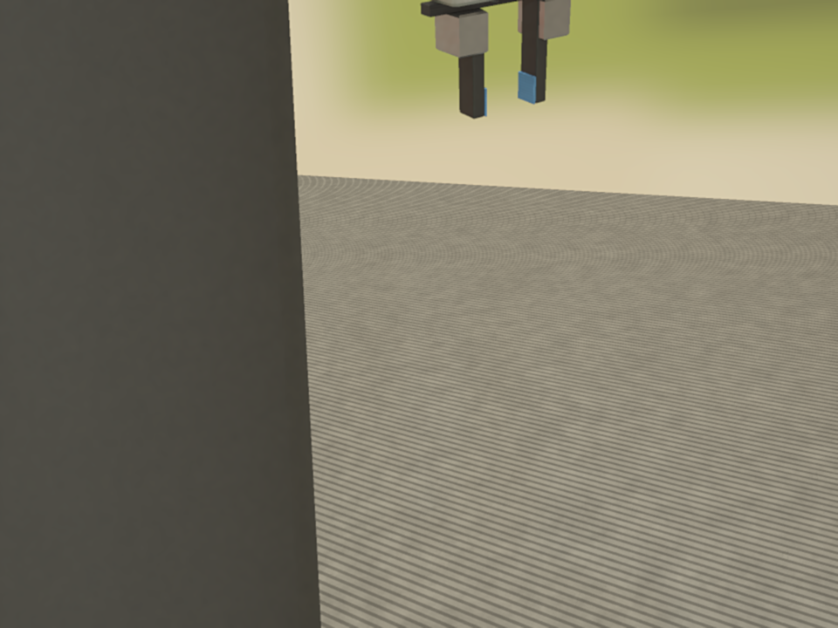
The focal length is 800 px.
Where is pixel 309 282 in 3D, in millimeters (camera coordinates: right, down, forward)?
(-489, -142, 3564)

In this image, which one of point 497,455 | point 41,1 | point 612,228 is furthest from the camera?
point 612,228

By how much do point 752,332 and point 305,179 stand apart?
3796mm

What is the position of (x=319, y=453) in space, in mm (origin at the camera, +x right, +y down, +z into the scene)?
(-273, 382, 2178)

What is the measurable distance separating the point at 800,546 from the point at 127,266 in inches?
72.27

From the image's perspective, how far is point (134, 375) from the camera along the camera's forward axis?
98 mm

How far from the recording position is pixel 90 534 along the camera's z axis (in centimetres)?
9.8

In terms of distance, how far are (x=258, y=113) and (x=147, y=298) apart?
0.095ft

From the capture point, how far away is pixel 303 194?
529.3 cm

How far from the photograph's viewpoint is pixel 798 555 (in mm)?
1636

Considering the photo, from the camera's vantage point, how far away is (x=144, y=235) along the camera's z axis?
0.096m

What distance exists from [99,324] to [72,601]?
35 mm

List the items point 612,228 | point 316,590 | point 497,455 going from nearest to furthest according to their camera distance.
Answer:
point 316,590 → point 497,455 → point 612,228

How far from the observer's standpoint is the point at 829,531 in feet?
5.559

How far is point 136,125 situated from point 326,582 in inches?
67.22

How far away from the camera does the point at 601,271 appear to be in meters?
3.347

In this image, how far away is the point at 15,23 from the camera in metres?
0.089

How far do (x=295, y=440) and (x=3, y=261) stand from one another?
4.7 cm

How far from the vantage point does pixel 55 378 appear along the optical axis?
95 millimetres

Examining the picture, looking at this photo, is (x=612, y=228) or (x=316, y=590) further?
(x=612, y=228)

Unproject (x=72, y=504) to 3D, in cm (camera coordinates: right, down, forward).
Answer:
(-4.2, 2.3, 9.8)

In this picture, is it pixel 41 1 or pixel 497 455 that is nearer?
pixel 41 1
